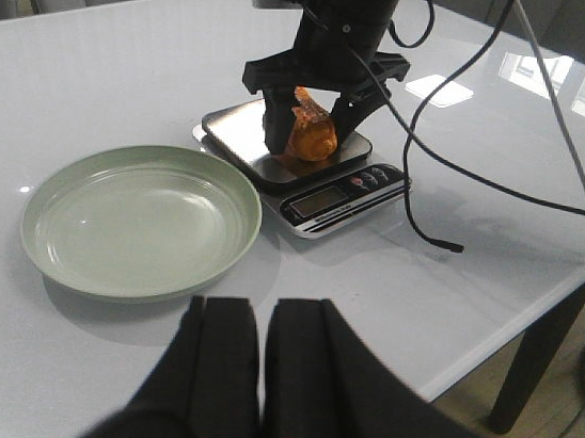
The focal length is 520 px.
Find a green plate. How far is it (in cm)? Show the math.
Position in the image: (140, 223)
Endpoints: (21, 223), (259, 223)
Size in pixels = 259 - 21 = 238 px
Real size ≈ 19.1 cm
Distance = focal length * real size / size in pixels = 520 * 19.1 / 238 = 41.7 cm
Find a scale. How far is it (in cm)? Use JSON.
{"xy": [322, 196], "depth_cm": 47.8}
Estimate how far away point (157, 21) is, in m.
0.849
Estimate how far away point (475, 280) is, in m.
0.446
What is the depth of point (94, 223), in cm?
45.6
